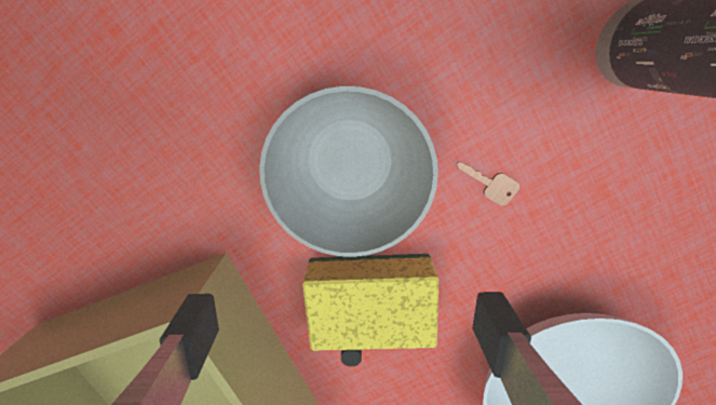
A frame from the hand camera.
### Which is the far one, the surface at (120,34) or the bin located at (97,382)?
That's the bin located at (97,382).

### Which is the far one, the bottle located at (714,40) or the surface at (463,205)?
That's the surface at (463,205).

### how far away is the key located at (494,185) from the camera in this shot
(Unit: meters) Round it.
0.29 m, roughly.

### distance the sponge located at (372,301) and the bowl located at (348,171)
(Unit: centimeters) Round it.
About 10 cm.

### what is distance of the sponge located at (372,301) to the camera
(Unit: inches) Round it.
Looks like 11 in.

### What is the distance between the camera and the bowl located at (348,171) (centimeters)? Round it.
29 cm from the camera.

